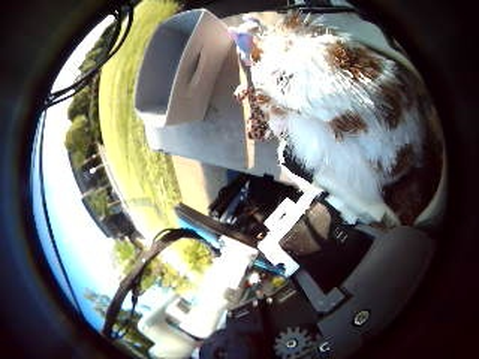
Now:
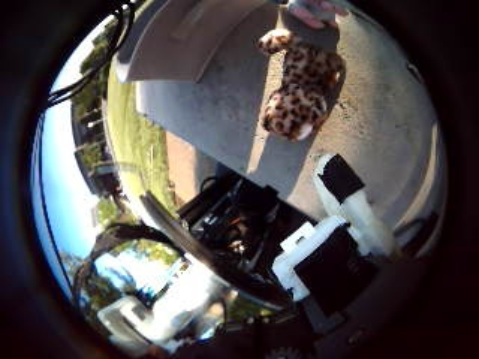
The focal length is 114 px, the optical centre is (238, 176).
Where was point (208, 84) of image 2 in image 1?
[210, 121]
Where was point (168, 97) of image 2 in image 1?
[181, 133]
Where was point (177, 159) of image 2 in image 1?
[188, 184]
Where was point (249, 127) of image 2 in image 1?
[242, 140]
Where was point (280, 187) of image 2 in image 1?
[272, 171]
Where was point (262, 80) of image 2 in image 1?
[241, 112]
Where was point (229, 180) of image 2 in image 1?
[239, 181]
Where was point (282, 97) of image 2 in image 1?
[252, 121]
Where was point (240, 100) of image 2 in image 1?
[233, 126]
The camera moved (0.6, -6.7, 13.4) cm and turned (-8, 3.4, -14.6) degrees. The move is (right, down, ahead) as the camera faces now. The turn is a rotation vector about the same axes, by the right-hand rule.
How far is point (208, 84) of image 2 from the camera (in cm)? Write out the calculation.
Same point in image 1: (210, 121)
Lens distortion: too large to triangulate
Depth ≈ 20.4 cm
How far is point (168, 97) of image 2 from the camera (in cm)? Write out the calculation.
Same point in image 1: (181, 133)
Lens distortion: too large to triangulate
Depth ≈ 27.9 cm
